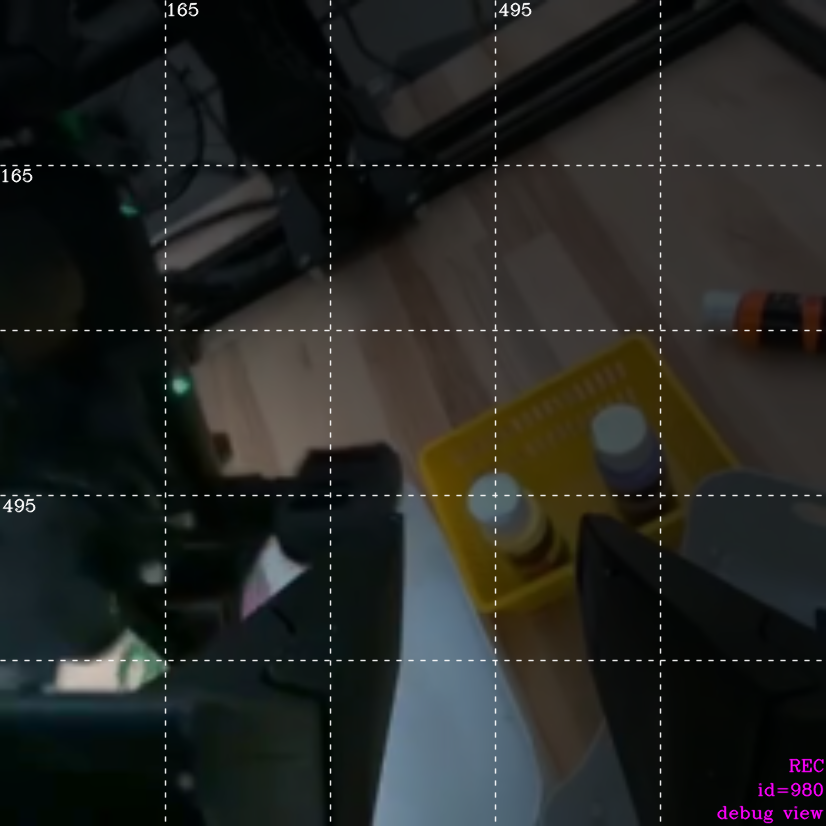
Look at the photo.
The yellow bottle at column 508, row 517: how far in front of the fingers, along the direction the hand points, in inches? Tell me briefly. About 9.0 inches, forward only.
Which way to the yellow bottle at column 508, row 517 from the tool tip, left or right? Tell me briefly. Right, as far as I can tell.
